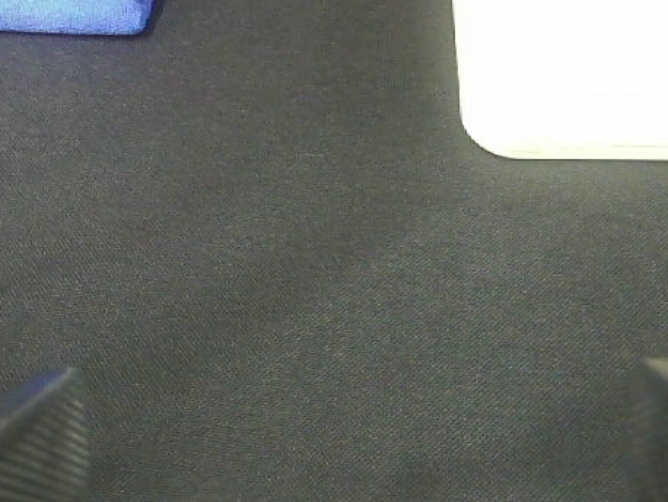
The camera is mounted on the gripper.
Depth ordering question: point <70, 48> in front of point <442, 342> relative to the camera?
A) Yes B) No
Answer: B) No
What's the camera's distance to point <51, 70>?
A) 474 millimeters B) 65 millimeters C) 244 millimeters D) 126 millimeters
Answer: A) 474 millimeters
Estimate how far from the lens point <40, 196> is.
A) 420 millimeters B) 869 millimeters
Answer: A) 420 millimeters
Which is nearest the camera out of point <270, 342> and point <99, 146>?
A) point <99, 146> B) point <270, 342>
Answer: B) point <270, 342>
